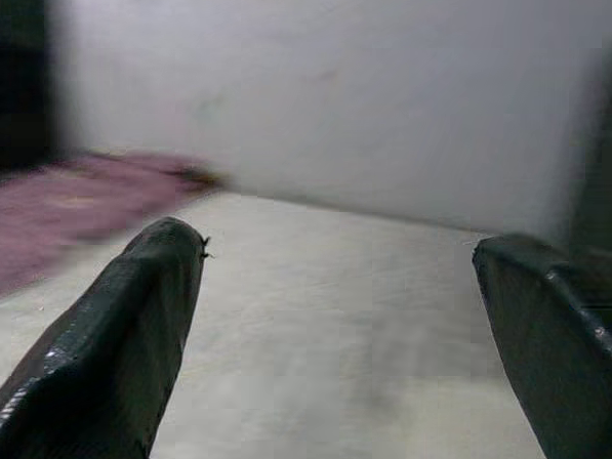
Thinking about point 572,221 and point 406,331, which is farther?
point 572,221

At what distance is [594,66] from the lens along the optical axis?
0.906 meters

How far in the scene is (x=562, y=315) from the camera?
0.069 metres

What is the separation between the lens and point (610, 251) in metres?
0.790

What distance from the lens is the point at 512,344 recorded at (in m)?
0.087

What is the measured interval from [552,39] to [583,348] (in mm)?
1081

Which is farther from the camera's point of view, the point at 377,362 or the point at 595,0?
the point at 595,0

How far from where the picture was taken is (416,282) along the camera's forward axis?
2.964ft

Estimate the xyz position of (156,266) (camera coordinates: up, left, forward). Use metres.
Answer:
(-0.007, 0.026, 0.074)

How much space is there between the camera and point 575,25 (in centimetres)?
89.6

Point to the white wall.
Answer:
[337, 85]

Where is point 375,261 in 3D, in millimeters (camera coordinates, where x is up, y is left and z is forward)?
(-76, -161, 976)

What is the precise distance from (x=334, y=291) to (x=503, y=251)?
789 mm

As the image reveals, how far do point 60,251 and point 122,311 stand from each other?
1.027 meters

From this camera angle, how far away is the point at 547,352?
0.241 ft

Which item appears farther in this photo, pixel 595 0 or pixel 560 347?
pixel 595 0

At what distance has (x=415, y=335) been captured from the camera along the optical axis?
29.68 inches

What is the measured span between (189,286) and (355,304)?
76.5 centimetres
